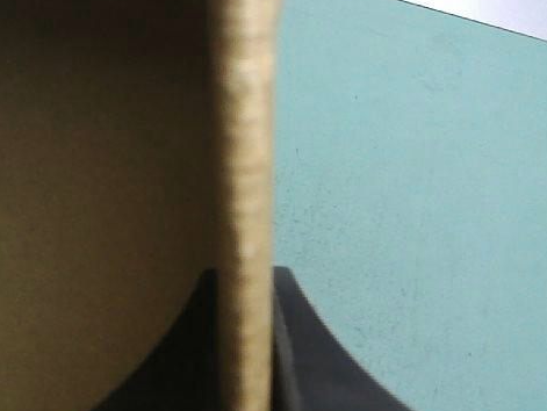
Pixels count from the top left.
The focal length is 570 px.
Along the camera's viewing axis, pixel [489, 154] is 57 cm out.
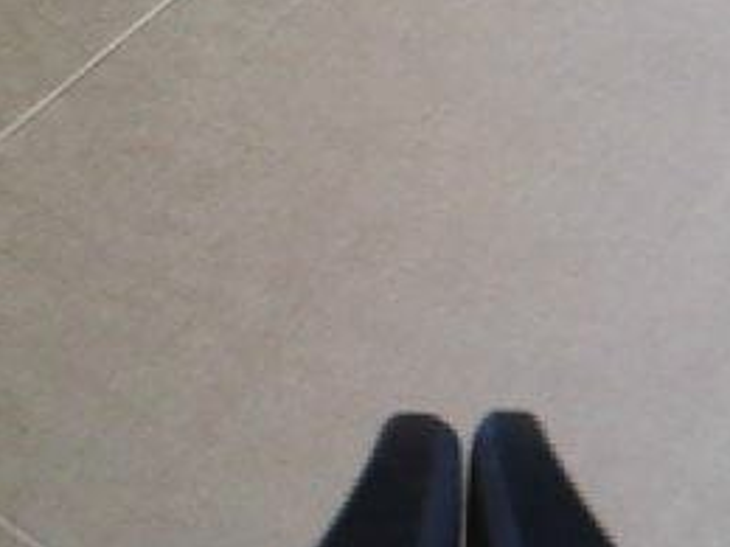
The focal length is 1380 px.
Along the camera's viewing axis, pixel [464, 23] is 37 cm out.
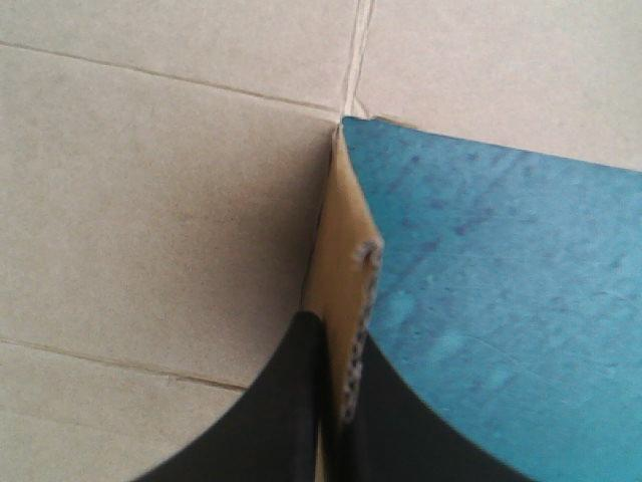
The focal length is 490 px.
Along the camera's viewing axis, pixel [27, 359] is 18 cm out.
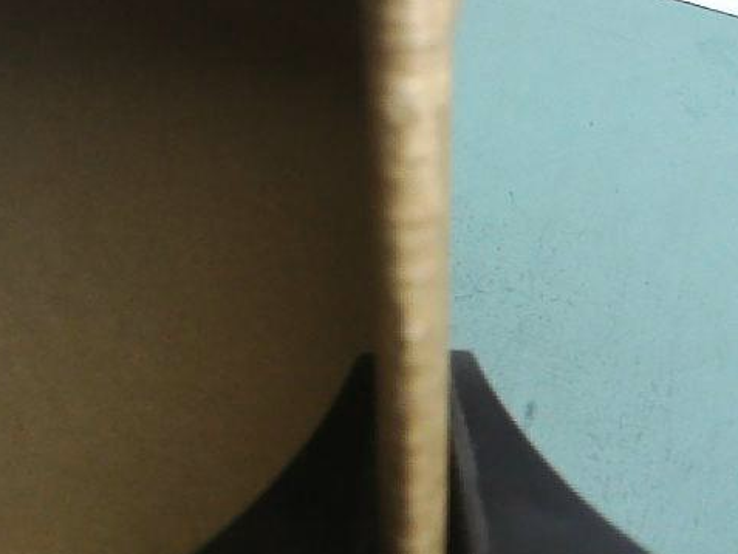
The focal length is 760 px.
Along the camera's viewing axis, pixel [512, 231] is 51 cm out.
